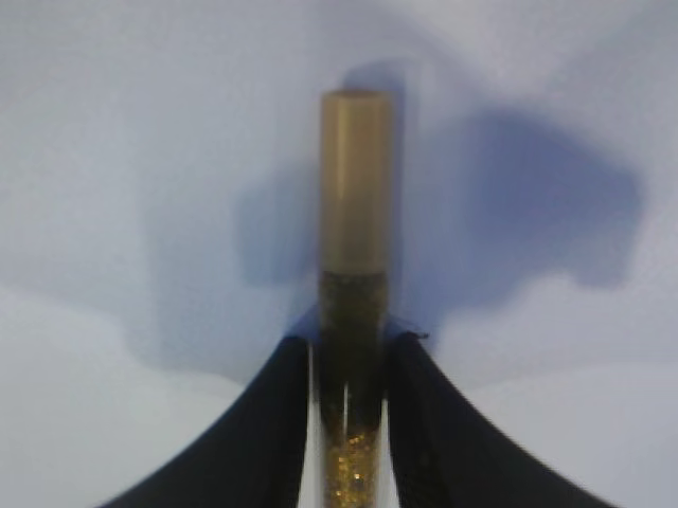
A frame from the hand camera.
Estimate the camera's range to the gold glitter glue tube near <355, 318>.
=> 10.2 centimetres, roughly.
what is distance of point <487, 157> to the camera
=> It's about 9.9 centimetres away.
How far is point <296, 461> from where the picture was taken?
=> Close to 10.0 centimetres.
